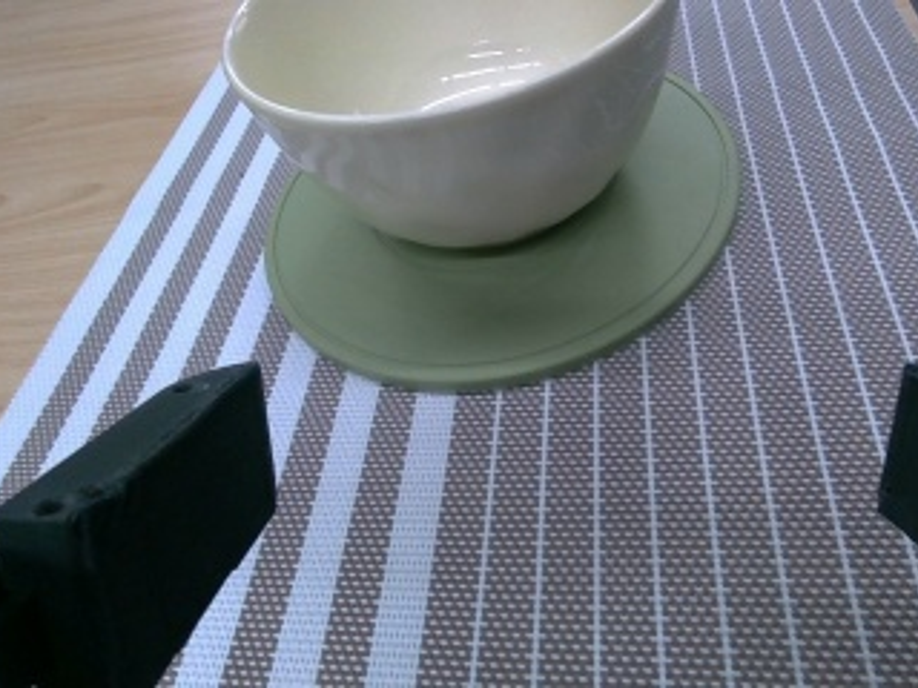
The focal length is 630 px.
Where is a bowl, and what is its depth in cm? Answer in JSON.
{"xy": [460, 107], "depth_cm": 12.4}
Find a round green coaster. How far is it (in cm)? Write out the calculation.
Pixel: (437, 319)
Endpoints: (286, 312), (738, 193)
Span in pixels = sqrt((738 - 286)^2 + (312 - 193)^2) = 467 px
Physical span: about 14.3 cm
Distance = focal length * physical span / span in pixels = 630 * 14.3 / 467 = 19.3 cm
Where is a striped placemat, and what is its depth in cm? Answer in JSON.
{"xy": [606, 523], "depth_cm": 14.2}
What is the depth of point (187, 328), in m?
0.205
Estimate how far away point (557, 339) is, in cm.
16.9
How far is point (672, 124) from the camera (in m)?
0.212
